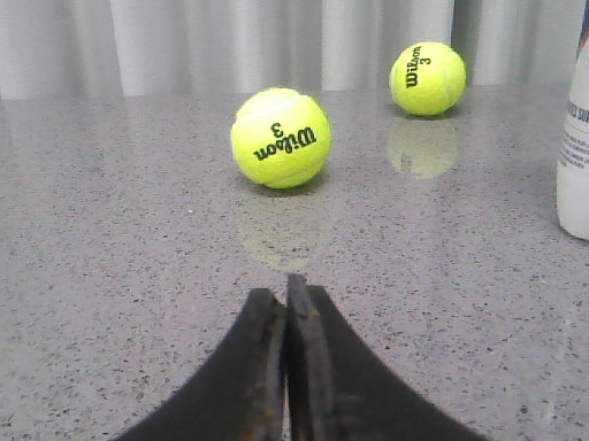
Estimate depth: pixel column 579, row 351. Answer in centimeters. About 23.0 cm.
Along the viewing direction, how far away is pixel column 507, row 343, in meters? About 0.235 m.
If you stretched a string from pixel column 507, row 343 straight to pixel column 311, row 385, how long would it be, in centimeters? About 17.4 cm.
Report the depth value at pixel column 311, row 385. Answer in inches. About 3.3 in.
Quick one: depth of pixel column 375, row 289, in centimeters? About 27.1 cm.
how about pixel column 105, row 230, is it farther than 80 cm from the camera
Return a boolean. False
